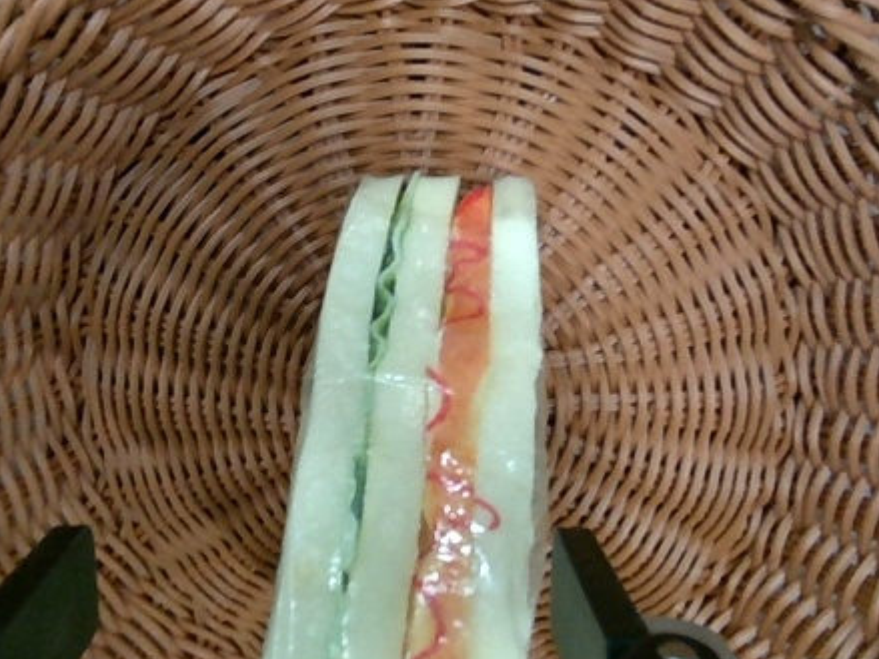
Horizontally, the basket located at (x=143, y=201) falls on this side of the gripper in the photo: left
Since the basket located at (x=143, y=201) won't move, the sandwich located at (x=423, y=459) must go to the left in the image to meet it.
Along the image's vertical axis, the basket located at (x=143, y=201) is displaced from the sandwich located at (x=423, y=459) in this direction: up.
